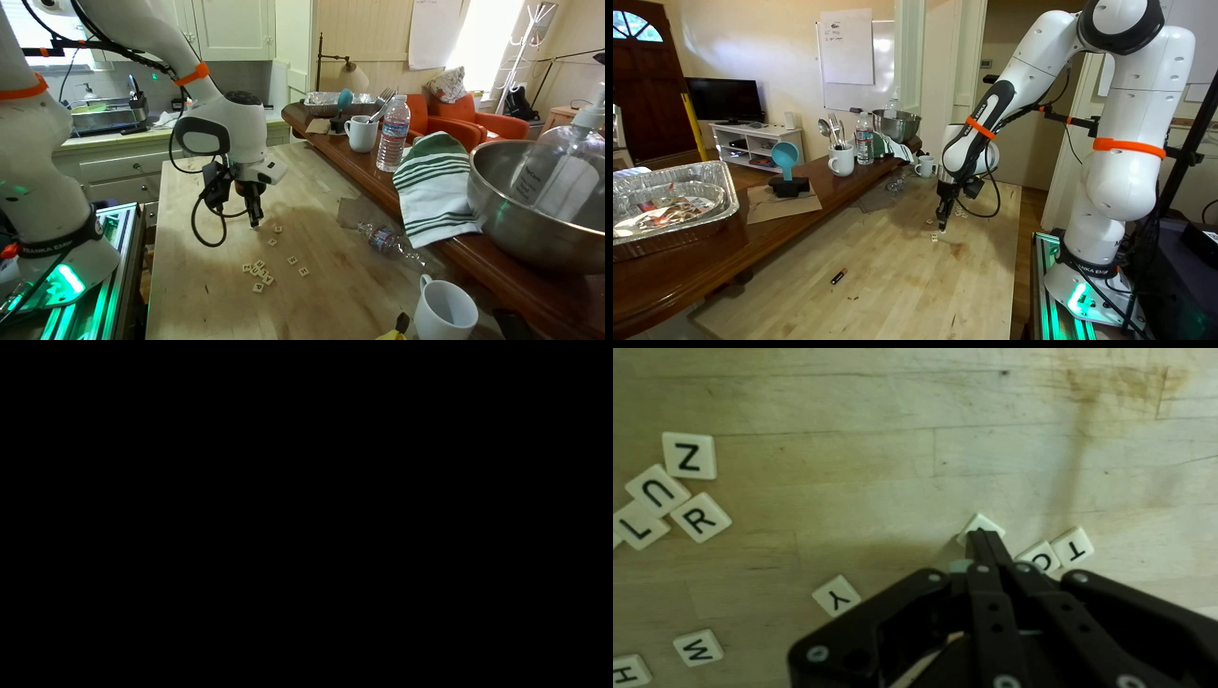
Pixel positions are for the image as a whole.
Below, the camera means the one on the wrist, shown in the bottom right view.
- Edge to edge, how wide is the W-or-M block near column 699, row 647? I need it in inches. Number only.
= 0.8
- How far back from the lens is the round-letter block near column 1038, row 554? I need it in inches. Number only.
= 7.3
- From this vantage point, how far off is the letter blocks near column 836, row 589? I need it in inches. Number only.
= 7.1
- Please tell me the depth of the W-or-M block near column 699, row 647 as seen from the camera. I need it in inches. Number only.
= 7.2
